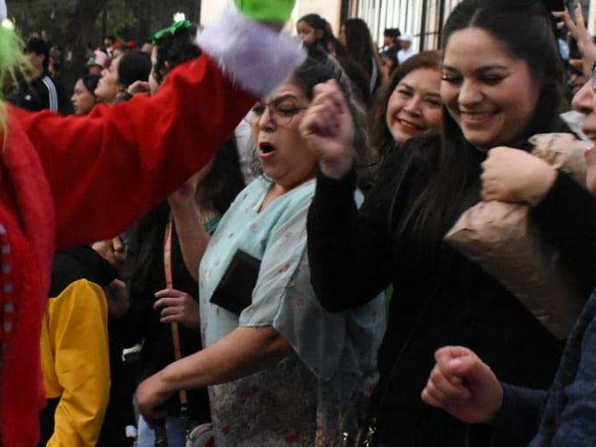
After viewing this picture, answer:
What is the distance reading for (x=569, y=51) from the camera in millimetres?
6198

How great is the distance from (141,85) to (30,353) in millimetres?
3370

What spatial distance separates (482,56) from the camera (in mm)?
2521

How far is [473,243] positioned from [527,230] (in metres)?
0.10

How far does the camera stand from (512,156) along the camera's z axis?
2023 millimetres

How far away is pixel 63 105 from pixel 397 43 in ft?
13.0

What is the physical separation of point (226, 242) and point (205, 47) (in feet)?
2.94

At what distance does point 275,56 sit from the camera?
88.5 inches

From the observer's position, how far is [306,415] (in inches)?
115

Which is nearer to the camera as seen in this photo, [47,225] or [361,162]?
[47,225]

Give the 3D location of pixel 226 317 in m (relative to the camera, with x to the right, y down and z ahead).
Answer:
(-0.18, 0.24, 2.99)

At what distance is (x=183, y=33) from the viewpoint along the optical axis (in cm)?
411

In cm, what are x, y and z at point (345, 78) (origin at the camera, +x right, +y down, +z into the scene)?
(13, -40, 325)

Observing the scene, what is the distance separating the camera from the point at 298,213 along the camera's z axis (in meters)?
2.89

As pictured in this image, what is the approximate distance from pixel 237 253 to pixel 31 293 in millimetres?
992

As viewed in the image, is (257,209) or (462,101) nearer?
(462,101)

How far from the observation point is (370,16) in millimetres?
15923

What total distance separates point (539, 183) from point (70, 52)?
11.7 metres

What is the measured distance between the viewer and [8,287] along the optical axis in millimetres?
2016

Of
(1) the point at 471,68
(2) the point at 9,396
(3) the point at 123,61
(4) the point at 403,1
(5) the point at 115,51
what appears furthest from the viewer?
(4) the point at 403,1

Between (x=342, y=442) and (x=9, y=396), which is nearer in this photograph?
(x=9, y=396)

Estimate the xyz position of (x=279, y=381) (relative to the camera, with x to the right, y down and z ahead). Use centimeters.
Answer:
(-5, 40, 294)

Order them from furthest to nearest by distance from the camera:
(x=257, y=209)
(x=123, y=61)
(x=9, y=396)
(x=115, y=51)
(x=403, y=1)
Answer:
1. (x=403, y=1)
2. (x=115, y=51)
3. (x=123, y=61)
4. (x=257, y=209)
5. (x=9, y=396)
